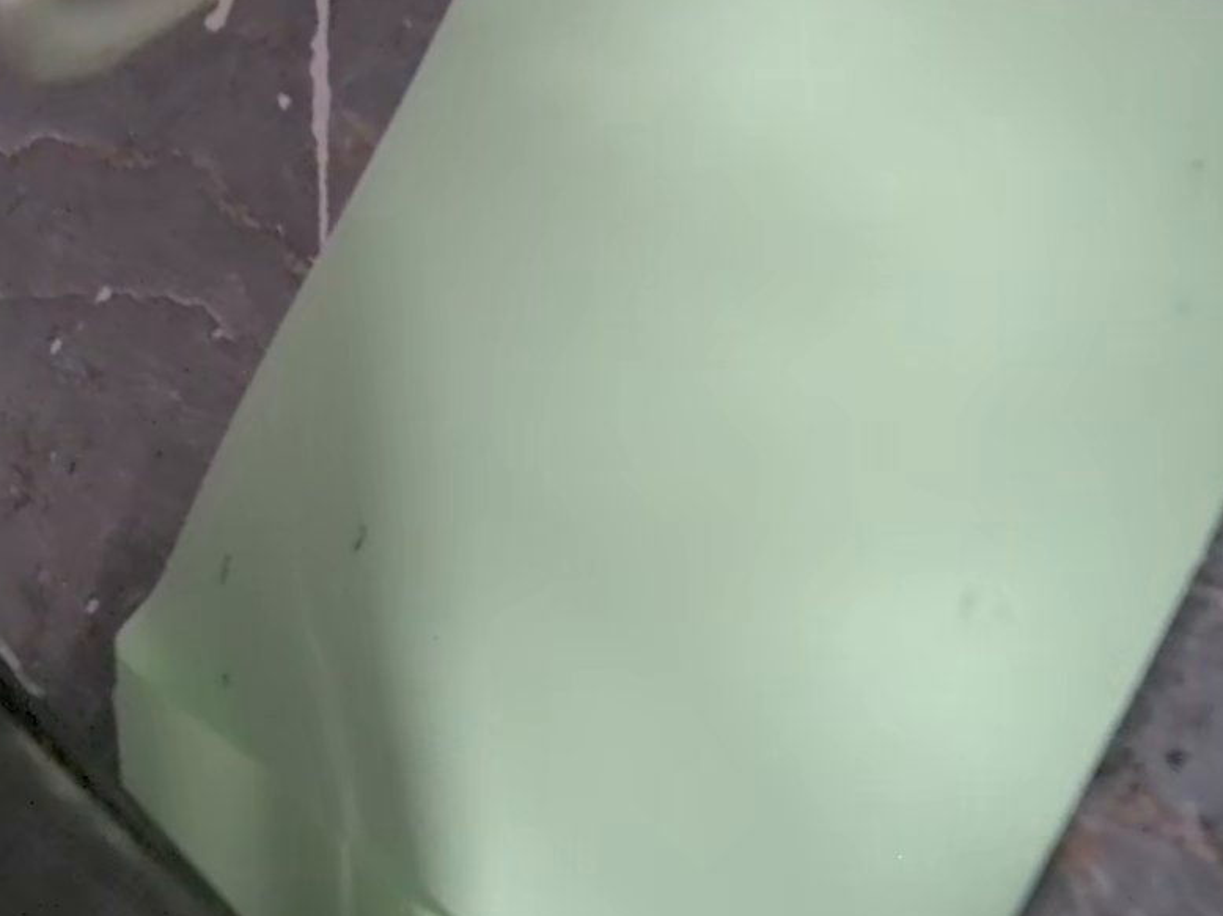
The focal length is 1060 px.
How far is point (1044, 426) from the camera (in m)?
0.095
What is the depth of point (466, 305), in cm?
12.2
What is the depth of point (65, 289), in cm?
14.8
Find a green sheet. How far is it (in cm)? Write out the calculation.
Location: (640, 641)
Edges: (212, 474), (1026, 888)
Span in the image = √((1026 - 212)² + (888 - 474)²) = 913 px
True span ≈ 9.8 cm
Depth = focal length × true span / span in the image = 1060 × 9.8 / 913 = 11.4 cm
